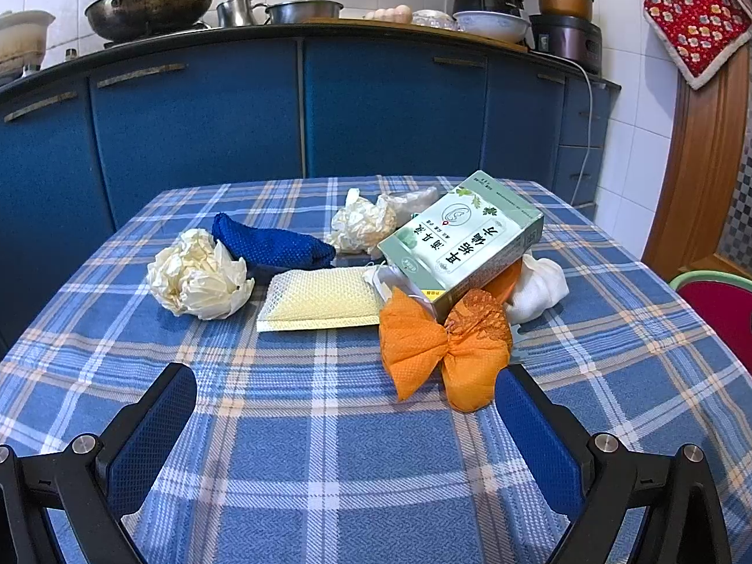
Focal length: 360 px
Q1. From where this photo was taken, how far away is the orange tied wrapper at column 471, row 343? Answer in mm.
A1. ~164 millimeters.

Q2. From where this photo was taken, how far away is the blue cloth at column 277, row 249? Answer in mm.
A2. ~234 millimeters.

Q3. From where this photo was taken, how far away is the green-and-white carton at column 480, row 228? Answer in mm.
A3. ~190 millimeters.

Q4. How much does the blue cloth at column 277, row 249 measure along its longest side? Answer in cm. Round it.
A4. ~8 centimeters.

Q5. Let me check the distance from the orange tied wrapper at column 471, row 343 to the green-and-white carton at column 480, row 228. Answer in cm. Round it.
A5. ~7 centimeters.

